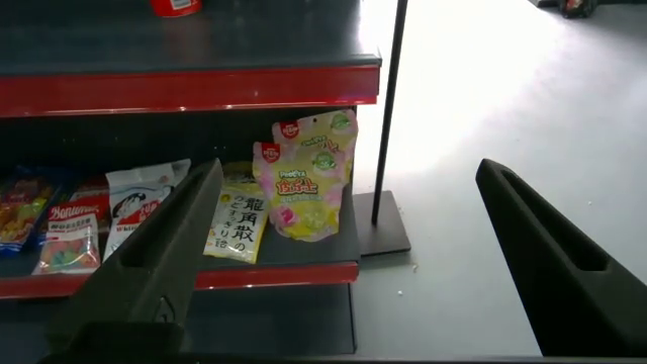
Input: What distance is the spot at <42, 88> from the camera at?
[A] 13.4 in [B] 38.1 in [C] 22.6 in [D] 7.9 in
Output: A
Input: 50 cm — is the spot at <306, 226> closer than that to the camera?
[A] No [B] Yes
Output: A
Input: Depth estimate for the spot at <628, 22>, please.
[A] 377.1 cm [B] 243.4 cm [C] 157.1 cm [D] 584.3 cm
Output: B
